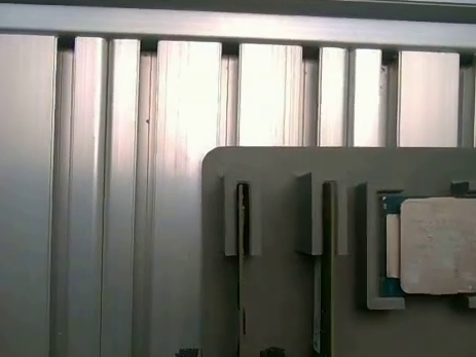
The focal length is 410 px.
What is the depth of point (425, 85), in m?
0.200
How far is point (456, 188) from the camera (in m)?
0.189
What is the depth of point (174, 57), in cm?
19.6
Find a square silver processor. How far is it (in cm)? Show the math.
Position in the image: (444, 229)
Edges: (445, 198), (445, 294)
Span in the image = 294 - 198 = 96 px
True span ~ 4.3 cm
Distance from the camera = focal length * true span / span in the image = 410 * 4.3 / 96 = 18.4 cm
